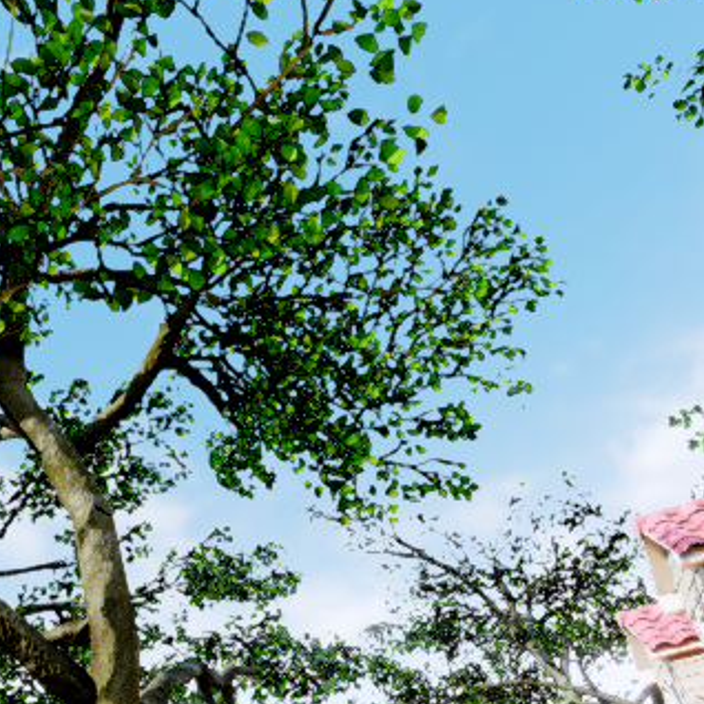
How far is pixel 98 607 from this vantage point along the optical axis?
5.19m

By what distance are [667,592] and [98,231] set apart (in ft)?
40.3

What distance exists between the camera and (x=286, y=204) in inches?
163

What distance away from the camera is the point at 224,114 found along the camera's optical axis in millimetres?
7064

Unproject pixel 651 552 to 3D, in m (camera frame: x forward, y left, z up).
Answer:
(12.88, -4.91, -3.52)

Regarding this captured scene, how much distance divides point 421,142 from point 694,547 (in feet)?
31.5

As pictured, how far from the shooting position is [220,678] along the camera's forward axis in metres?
8.31

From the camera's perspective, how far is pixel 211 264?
375 centimetres

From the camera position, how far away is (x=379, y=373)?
26.7 ft

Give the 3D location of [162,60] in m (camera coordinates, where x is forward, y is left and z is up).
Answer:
(3.58, 0.96, 1.38)

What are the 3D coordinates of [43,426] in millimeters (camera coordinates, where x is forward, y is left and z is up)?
(6268, 2949, -698)

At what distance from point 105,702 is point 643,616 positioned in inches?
567

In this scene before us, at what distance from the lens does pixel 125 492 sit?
44.6ft

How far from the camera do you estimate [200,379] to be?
7788 mm

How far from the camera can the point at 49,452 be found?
6.15 metres

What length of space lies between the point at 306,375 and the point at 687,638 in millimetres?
11398
